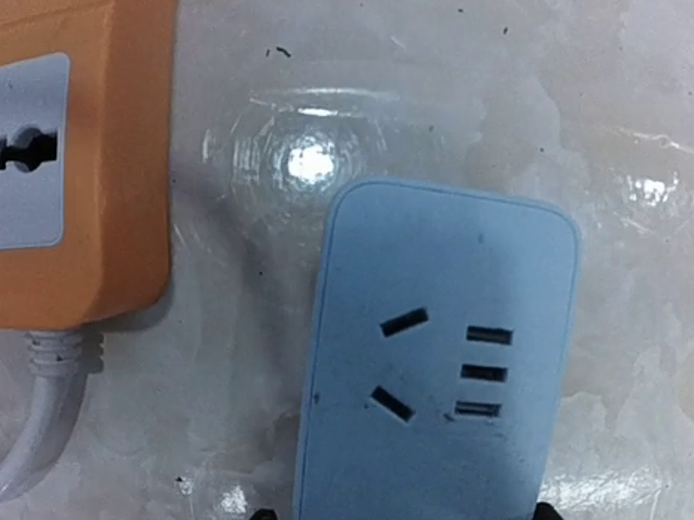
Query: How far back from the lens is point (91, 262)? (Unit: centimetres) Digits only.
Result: 7.9
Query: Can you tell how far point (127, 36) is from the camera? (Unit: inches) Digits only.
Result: 3.4
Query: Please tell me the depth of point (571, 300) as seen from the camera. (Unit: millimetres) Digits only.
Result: 82
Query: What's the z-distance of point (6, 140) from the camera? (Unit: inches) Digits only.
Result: 3.2
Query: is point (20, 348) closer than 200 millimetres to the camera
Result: yep
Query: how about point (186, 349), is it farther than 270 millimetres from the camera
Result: nope
